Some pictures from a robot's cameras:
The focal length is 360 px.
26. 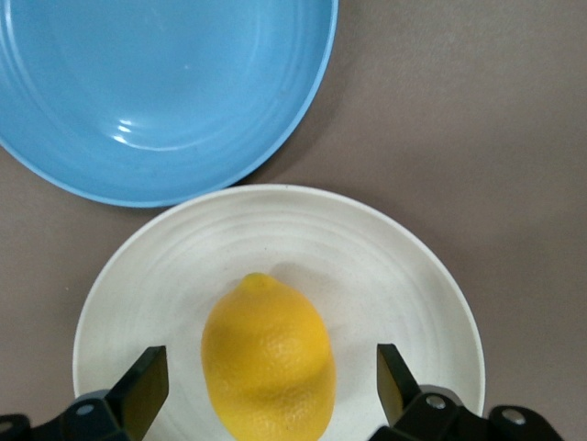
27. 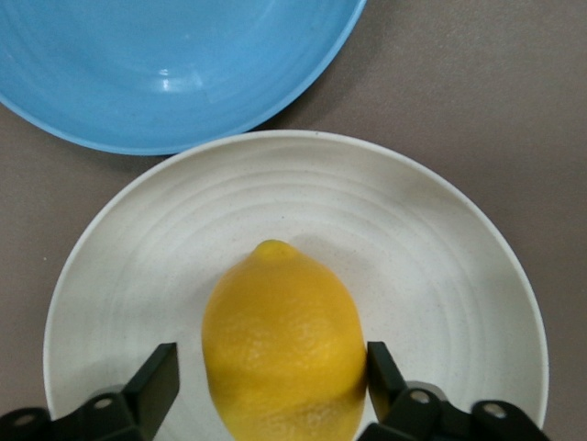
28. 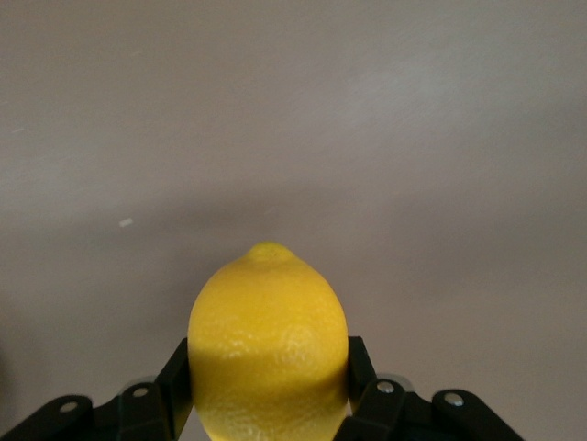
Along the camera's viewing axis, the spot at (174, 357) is 13.6 cm out.
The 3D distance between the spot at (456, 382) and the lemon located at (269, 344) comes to 26.7 cm.
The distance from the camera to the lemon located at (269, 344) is 11.7 cm.
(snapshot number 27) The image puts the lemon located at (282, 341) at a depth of 12.0 cm.
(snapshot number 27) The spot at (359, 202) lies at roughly 16.1 cm from the camera.
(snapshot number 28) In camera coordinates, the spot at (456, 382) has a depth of 31.2 cm.
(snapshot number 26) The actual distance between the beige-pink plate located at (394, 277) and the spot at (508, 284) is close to 7.2 cm.
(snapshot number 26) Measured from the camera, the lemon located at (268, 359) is 15.3 cm away.
